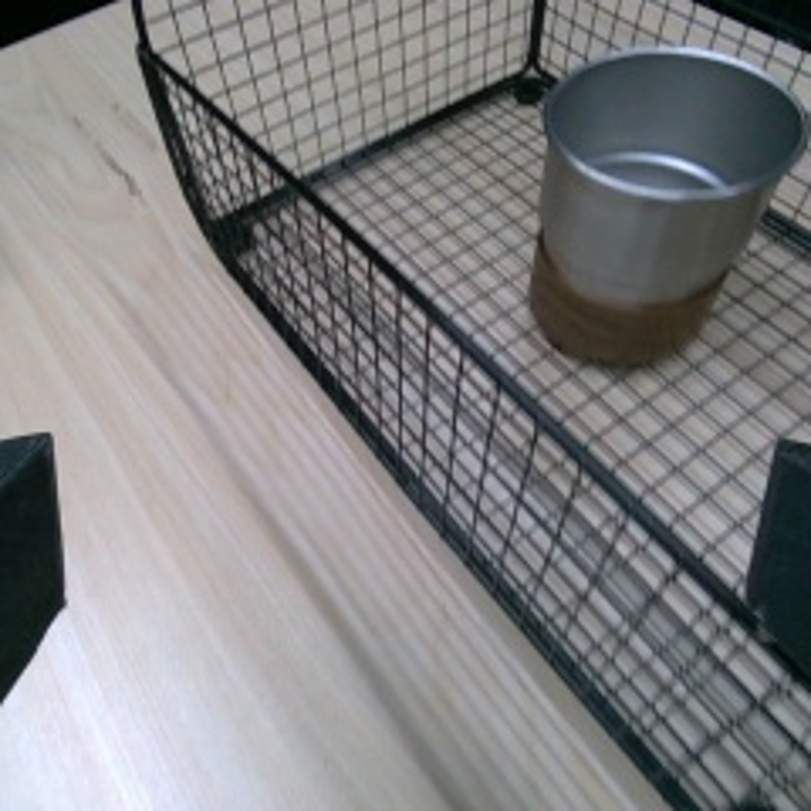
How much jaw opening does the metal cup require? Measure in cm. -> Roughly 6.4 centimeters.
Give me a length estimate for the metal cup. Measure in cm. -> Roughly 10.7 centimeters.
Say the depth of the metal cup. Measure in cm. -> Roughly 27.0 centimeters.
